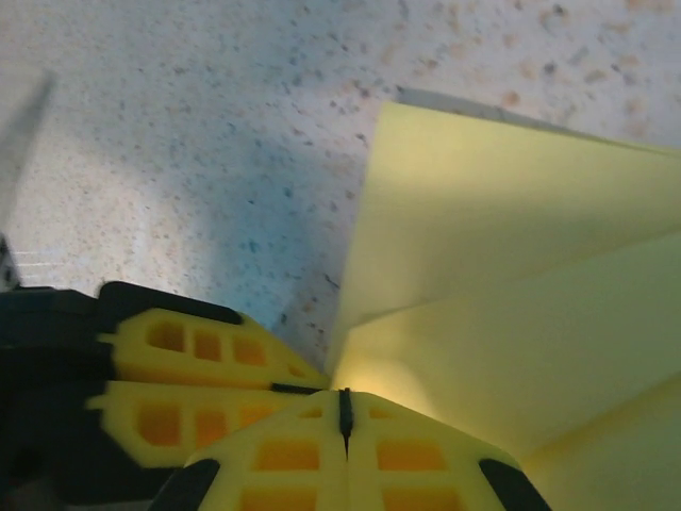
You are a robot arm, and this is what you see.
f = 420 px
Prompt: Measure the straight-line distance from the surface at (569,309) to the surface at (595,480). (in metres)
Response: Around 0.034 metres.

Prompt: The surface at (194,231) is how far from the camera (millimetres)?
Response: Depth: 179 millimetres.

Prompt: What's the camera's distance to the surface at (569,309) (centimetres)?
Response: Around 8.2 centimetres.

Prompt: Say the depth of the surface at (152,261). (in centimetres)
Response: The camera is 20.8 centimetres from the surface at (152,261).

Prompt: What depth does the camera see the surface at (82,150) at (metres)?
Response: Approximately 0.269 metres.

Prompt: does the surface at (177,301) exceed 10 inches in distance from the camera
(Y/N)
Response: N

